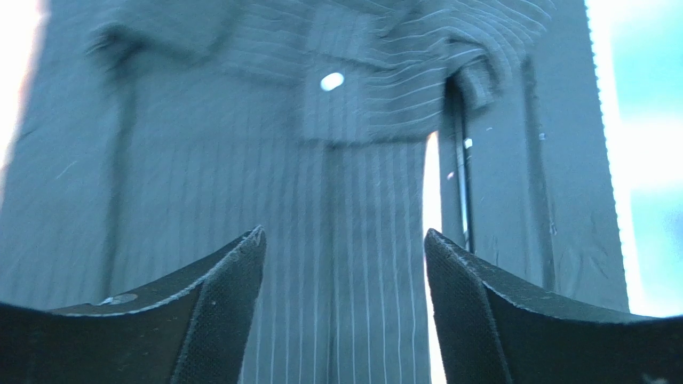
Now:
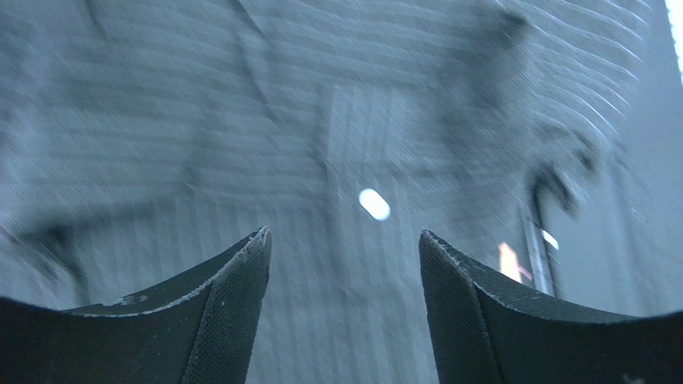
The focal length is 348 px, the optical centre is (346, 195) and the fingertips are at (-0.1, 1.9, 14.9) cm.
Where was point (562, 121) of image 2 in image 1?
[469, 33]
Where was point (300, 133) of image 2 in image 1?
[291, 30]
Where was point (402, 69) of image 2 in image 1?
out of view
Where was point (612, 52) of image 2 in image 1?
out of view
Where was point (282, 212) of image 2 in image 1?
[268, 83]
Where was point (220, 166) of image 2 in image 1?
[234, 46]
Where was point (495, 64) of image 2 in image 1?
out of view
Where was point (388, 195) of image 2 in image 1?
[345, 80]
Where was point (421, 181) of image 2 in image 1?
[370, 74]
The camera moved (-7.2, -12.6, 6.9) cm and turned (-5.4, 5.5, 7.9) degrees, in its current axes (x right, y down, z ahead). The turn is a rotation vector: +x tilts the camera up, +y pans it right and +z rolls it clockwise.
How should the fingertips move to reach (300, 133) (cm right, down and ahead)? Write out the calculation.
Same point in image 1: (291, 30)
Lens distortion: small
Corrected for the turn = (291, 30) rotated by (5.4, -5.5, -7.9) degrees = (226, -4)
Parallax in y = -4 - 133 = -137 px
Pixels from centre = -4 - 195 = -199 px
Depth = (focal length × move down - pixels from centre × move ahead) / parallax = (348 × (-12.6) - (-199) × 6.9) / (-137) = (-4384.8 - (-1373.1)) / (-137) = -3011.7 / (-137) = 22.0 cm
Right of the camera = (x - centre x) × depth / focal length = (300 - 346) × 22.0 / 348 = -2.9 cm
Down from the camera = (y - centre y) × depth / focal length = (133 - 195) × 22.0 / 348 = -3.9 cm
From the fingertips = (right, down, depth) - fingertips = (-2.9, -3.9, 22.0) - (-0.1, 1.9, 14.9) = (-2.8, -5.8, 7.1) cm
Between the fingers? no
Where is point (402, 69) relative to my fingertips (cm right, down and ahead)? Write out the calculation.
Same point in image 1: out of view, so can't triangulate
Depth ≈ 22.4 cm
Right of the camera = (x - centre x) × depth / focal length = (402 - 346) × 22.4 / 348 = 3.6 cm
Down from the camera = (y - centre y) × depth / focal length = (69 - 195) × 22.4 / 348 = -8.1 cm
From the fingertips = (right, down, depth) - fingertips = (3.6, -8.1, 22.4) - (-0.1, 1.9, 14.9) = (3.7, -10.0, 7.5) cm
Between the fingers? no
